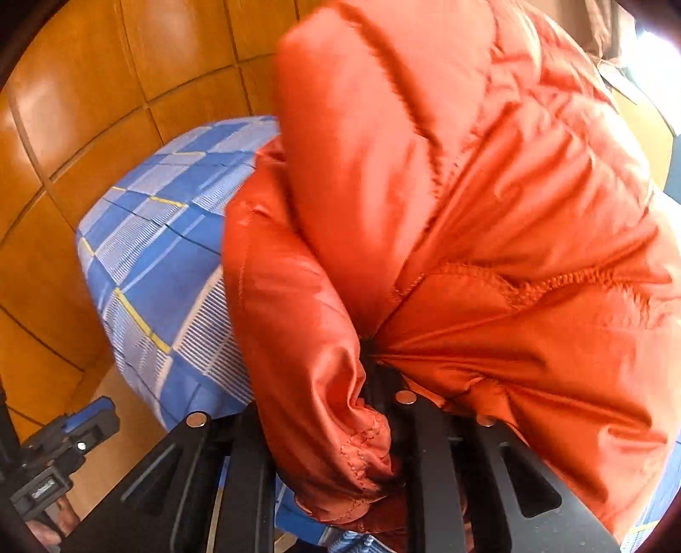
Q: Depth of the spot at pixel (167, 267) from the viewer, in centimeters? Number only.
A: 27.8
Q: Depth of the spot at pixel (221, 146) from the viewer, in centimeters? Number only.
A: 50.3
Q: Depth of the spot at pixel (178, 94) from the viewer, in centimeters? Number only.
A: 57.3
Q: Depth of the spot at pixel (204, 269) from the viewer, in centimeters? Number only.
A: 26.6
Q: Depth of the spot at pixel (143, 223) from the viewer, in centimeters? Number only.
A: 36.3
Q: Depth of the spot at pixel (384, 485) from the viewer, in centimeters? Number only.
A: 6.5
